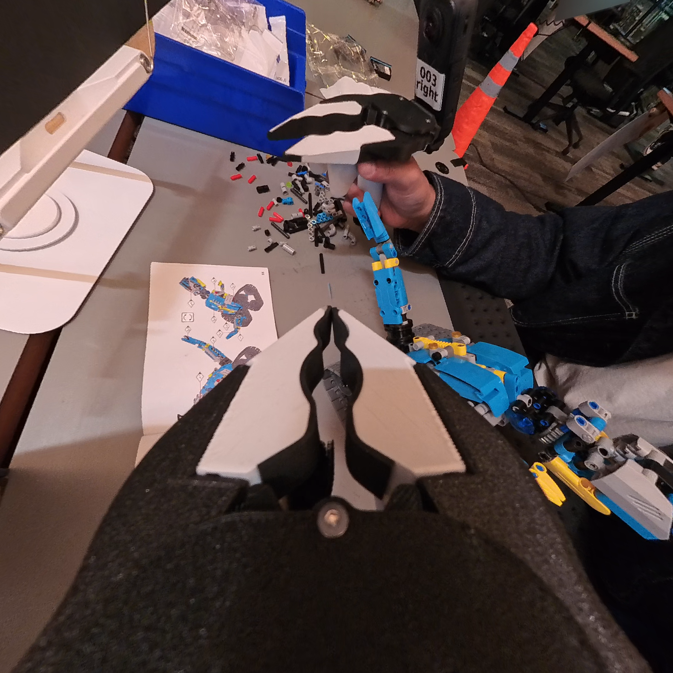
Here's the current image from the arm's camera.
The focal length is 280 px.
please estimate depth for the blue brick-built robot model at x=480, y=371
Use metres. 0.215m from the camera.
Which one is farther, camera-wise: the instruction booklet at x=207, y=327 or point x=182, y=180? Point x=182, y=180 lies farther out.
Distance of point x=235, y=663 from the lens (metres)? Point x=235, y=663 sits about 0.037m away.
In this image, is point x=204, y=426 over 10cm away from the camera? no
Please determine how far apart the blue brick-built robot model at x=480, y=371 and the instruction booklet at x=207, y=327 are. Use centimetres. The distance is about 26.4cm.
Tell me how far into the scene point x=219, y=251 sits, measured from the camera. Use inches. 13.6in, roughly.
